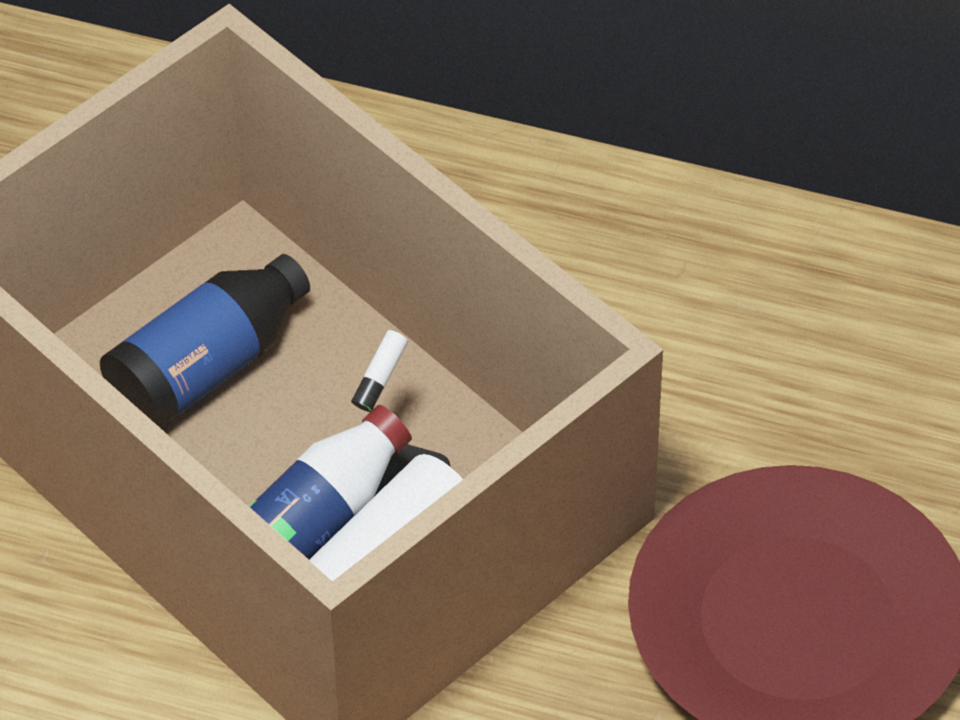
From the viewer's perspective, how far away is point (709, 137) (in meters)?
2.607

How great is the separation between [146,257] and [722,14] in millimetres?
444

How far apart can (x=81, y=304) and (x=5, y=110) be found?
0.618 feet

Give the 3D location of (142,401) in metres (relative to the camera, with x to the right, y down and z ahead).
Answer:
(-0.209, 0.026, 2.256)

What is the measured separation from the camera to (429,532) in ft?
6.664

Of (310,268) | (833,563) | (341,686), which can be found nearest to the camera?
(341,686)

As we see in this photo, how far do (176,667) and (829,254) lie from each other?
1.695ft

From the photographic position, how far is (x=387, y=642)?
2076 mm

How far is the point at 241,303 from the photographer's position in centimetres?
227.4

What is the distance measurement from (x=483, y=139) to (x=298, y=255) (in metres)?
0.157

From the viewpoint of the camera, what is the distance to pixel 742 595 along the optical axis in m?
2.203

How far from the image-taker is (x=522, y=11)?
256.5 cm

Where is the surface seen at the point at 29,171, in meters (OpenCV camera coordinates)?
(-0.272, -0.114, 2.206)

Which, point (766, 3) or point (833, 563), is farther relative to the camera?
point (766, 3)

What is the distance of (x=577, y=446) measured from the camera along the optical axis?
2.103 metres

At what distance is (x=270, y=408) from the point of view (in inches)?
90.29

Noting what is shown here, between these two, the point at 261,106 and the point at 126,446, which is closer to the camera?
the point at 126,446

